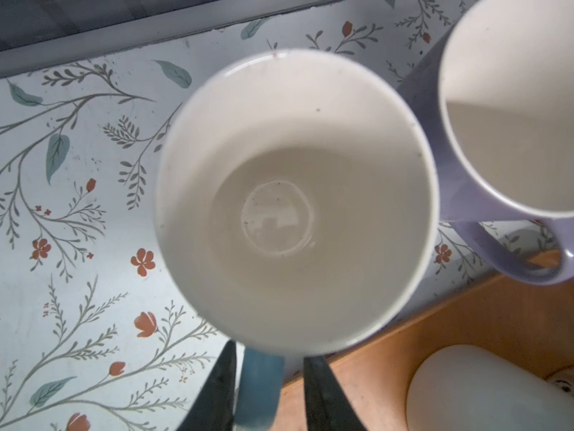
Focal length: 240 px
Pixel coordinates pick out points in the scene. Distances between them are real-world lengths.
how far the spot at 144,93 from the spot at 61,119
roughly 6.1 centimeters
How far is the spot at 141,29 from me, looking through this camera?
roughly 18.4 centimeters
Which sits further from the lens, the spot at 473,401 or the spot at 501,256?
the spot at 501,256
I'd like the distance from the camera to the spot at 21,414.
roughly 14.7 centimeters
